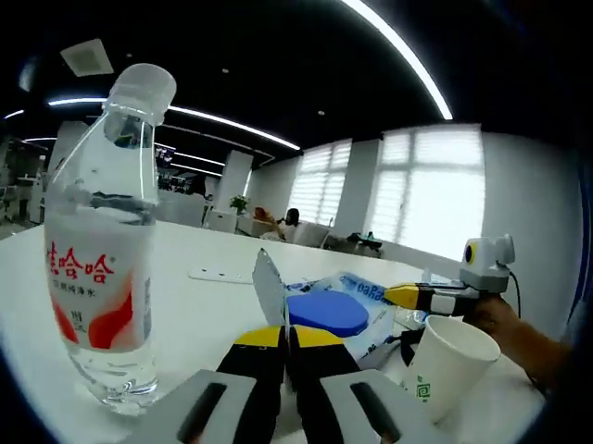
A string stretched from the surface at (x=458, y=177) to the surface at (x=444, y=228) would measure 0.7 meters.
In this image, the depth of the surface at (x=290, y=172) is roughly 5.1 meters.
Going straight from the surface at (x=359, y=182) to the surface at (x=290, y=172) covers 2.5 meters.
